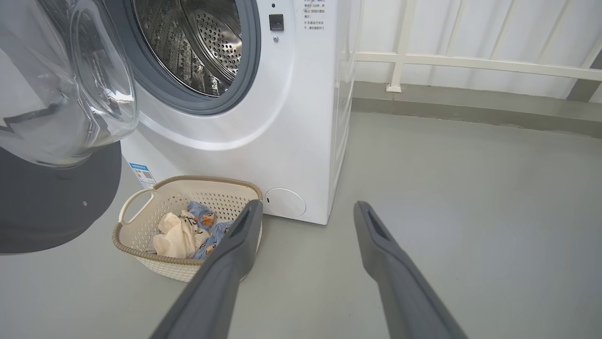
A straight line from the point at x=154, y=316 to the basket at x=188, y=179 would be twenty-nine centimetres long.
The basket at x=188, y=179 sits fifty-seven centimetres from the camera.
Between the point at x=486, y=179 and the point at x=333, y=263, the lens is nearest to the point at x=333, y=263.
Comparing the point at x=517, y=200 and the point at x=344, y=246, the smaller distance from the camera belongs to the point at x=344, y=246.
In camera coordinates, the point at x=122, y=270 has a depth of fifty-two centimetres.
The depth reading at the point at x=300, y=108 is thirty-nine centimetres.
